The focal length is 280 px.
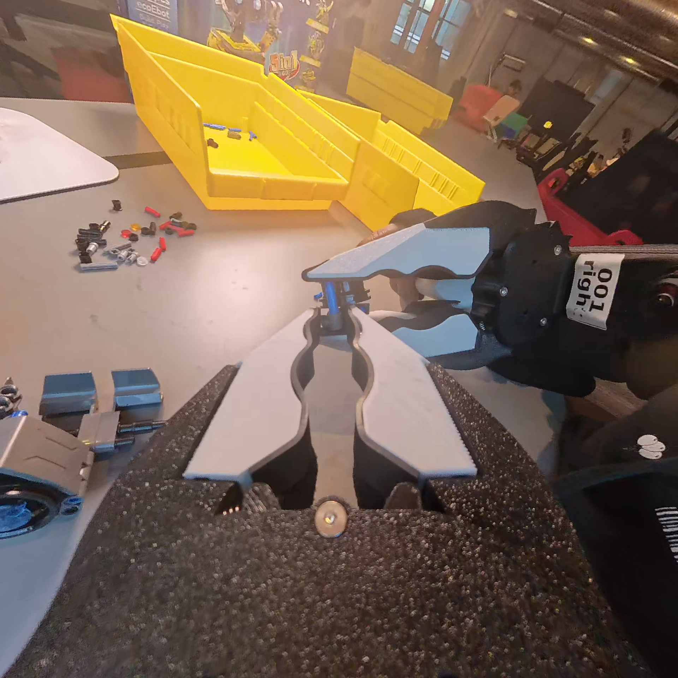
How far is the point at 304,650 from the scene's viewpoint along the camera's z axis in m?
0.04

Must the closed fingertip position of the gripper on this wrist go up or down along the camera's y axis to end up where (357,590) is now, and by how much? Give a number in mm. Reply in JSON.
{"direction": "down", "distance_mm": 53}

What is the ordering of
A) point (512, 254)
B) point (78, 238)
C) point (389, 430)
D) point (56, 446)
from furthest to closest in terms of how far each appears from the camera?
1. point (78, 238)
2. point (512, 254)
3. point (56, 446)
4. point (389, 430)

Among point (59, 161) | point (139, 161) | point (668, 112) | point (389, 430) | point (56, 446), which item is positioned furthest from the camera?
point (668, 112)

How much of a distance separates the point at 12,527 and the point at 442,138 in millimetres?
1240

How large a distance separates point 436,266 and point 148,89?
439mm

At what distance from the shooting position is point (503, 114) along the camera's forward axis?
254.0cm

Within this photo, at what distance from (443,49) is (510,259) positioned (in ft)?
18.22

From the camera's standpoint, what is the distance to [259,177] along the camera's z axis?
0.32 metres

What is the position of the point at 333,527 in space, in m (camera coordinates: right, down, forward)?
(-0.001, 0.034, 0.052)

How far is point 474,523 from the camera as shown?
0.06 m

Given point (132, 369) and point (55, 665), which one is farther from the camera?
point (132, 369)

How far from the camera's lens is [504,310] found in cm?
16.8

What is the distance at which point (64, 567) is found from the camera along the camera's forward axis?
12.6cm

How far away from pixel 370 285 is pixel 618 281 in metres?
0.24

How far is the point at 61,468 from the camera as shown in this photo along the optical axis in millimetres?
122

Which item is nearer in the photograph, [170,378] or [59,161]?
[170,378]

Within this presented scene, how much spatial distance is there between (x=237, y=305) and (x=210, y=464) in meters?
0.21

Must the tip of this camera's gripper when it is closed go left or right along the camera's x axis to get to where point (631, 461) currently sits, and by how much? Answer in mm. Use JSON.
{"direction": "right", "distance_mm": 205}

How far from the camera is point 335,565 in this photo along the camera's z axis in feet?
0.15

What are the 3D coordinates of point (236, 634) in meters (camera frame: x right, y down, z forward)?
(-0.014, 0.041, 0.040)

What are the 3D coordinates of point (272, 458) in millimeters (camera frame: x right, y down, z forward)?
(-15, 28, 66)

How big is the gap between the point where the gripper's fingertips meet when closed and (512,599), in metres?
0.12

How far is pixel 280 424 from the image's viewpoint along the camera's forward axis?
2.95 inches

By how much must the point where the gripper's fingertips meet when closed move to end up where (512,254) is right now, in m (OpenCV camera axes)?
(0.097, -0.033, 0.006)

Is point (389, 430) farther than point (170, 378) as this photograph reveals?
No

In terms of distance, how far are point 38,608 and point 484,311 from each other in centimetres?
25.3
